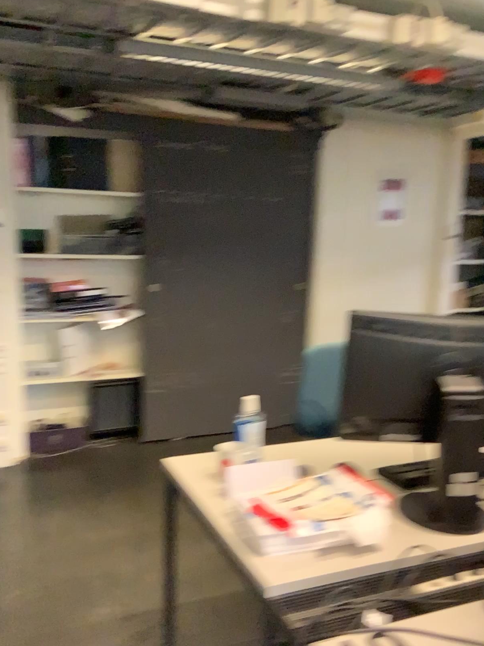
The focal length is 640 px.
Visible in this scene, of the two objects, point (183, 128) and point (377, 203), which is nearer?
point (183, 128)

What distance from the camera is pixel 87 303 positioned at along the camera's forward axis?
425cm

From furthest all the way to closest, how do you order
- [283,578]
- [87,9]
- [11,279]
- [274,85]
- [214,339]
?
[214,339], [11,279], [274,85], [87,9], [283,578]

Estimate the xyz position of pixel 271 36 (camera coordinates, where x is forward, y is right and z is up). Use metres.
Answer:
(2.30, 0.11, 1.01)

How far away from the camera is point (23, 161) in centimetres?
402

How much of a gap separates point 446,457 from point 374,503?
217 millimetres

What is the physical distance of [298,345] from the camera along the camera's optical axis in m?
4.77

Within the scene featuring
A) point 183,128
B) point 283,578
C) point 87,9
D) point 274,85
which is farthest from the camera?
point 183,128

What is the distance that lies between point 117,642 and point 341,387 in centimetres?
131

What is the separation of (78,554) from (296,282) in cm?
251

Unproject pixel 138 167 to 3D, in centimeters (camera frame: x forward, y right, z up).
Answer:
(419, -67, 100)

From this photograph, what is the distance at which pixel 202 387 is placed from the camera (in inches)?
176

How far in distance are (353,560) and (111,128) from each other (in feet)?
11.3

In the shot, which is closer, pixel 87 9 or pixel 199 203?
pixel 87 9

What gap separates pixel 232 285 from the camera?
4.46 meters

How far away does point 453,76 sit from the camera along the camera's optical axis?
111 inches

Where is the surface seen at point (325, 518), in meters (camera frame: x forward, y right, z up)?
(1.55, 0.20, -0.47)

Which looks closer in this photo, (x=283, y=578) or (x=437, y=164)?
(x=283, y=578)

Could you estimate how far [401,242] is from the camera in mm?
4920

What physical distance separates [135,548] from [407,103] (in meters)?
2.58

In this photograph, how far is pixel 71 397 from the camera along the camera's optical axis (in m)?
4.39

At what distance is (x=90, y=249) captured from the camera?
13.7 feet

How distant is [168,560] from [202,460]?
1.40 ft
